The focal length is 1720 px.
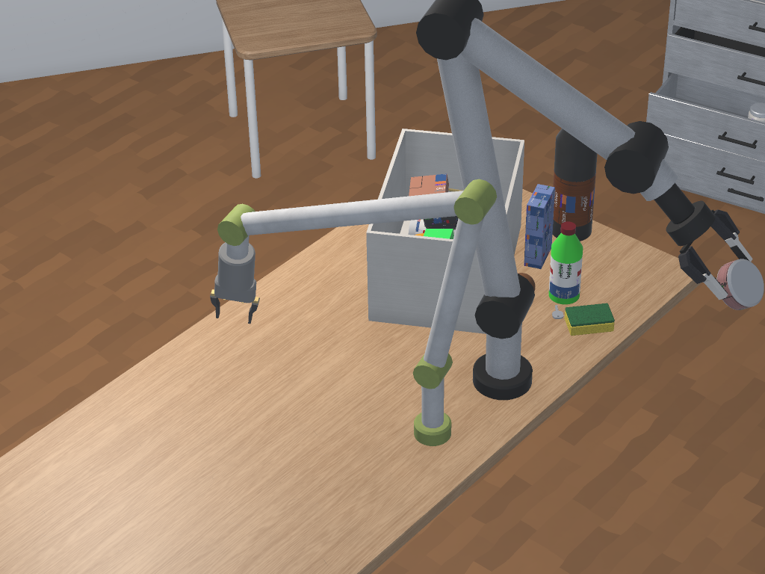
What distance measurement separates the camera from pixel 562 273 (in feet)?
11.364

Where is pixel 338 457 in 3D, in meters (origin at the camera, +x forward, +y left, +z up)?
(3.163, 0.080, -0.314)

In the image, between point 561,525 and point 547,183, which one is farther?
point 547,183

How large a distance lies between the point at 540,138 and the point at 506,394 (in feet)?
8.175

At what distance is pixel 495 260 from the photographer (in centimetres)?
311.4

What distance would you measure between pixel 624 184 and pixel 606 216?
7.883 feet

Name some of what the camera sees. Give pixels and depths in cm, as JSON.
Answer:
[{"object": "sponge", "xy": [589, 319], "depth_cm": 342.4}, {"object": "bottle", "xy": [574, 184], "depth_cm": 359.0}]

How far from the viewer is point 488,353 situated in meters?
3.258

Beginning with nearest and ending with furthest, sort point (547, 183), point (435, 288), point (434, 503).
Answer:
point (434, 503) → point (435, 288) → point (547, 183)

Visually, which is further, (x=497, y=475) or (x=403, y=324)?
(x=497, y=475)

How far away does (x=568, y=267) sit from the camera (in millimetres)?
3452

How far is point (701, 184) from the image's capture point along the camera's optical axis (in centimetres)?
533.5

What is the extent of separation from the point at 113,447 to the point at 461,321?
0.736m

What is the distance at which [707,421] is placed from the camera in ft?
14.920

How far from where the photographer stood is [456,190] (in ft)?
11.774

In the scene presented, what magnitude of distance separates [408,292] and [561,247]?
0.320 meters

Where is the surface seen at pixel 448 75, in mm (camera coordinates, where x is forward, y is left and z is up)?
(2915, -112, 357)

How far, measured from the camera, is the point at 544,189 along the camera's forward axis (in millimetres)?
3562
